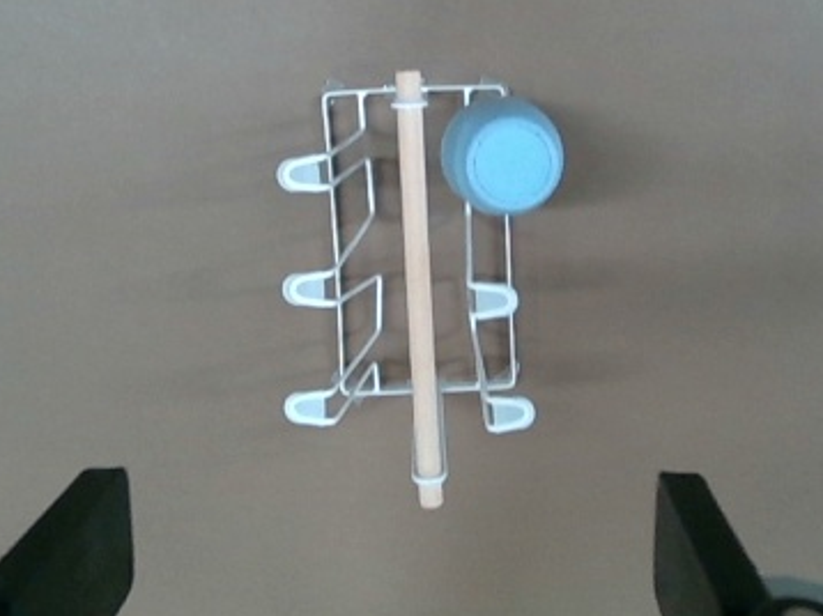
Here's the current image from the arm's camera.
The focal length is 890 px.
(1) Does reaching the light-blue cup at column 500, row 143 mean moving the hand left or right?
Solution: Right
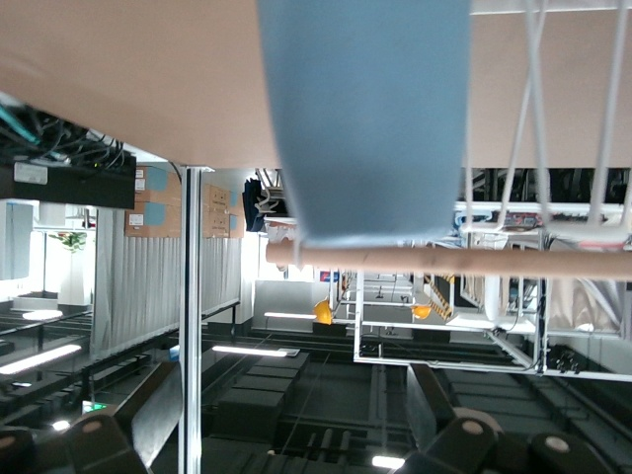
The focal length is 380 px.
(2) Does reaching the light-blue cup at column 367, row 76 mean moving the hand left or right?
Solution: Right
